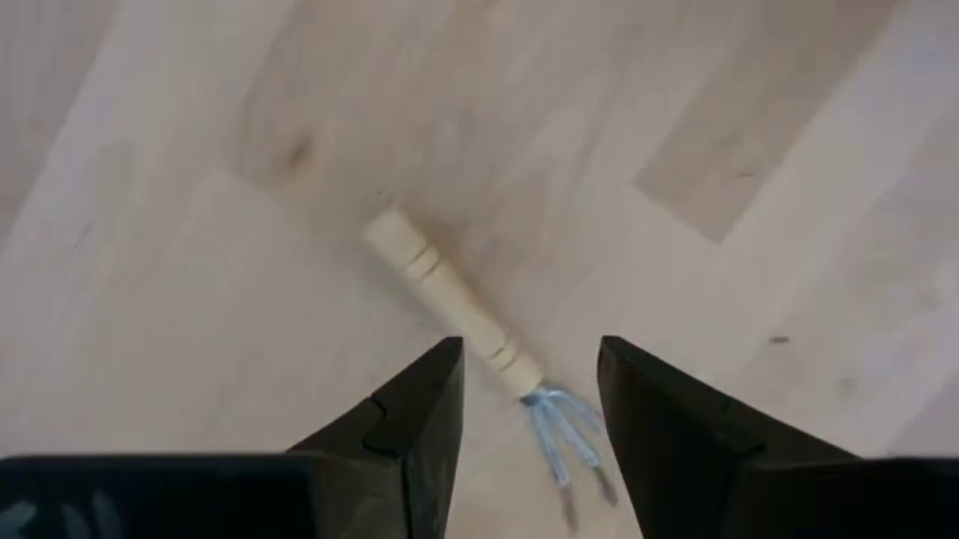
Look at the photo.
Distance of the pale round wooden tool handle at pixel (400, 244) from the lens in mm? Leave out the unit.
=> 190
How far sideways must you move the gripper to be aligned with the pale round wooden tool handle in mm?
=> 43 left
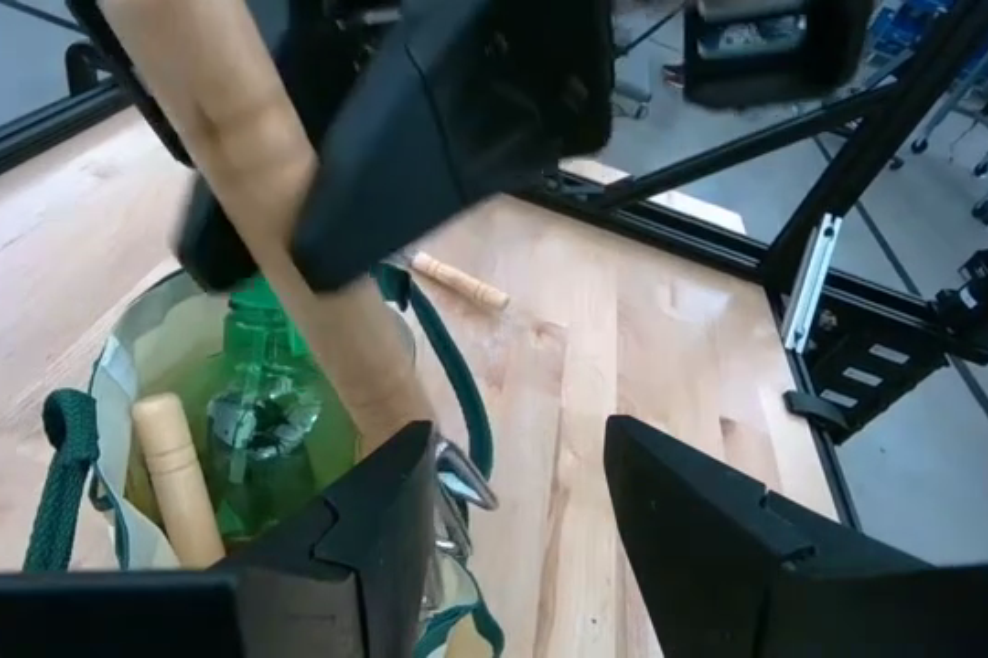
Distance of the light tan wooden handle at pixel (432, 267) from the lens in mm? Leave out the unit.
=> 530
How far sideways must you move the gripper to be aligned with the light tan wooden handle at pixel (432, 267) in mm?
=> 36 left
